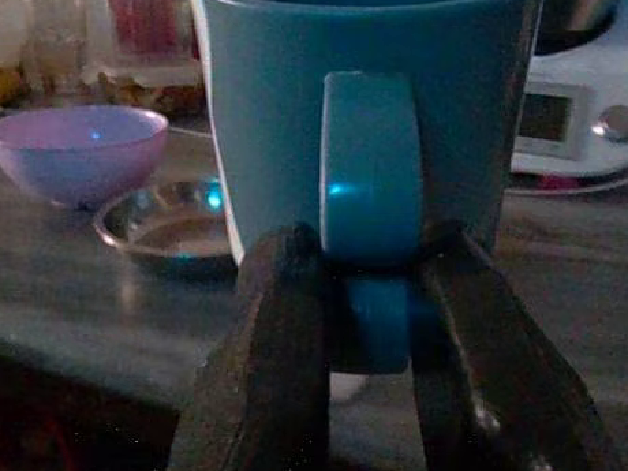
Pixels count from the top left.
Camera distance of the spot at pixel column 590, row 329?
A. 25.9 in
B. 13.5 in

B.

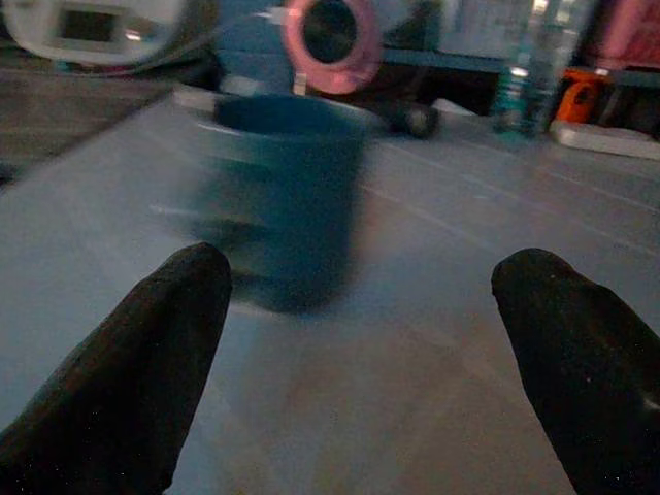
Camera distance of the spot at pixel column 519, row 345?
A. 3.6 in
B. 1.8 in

A.

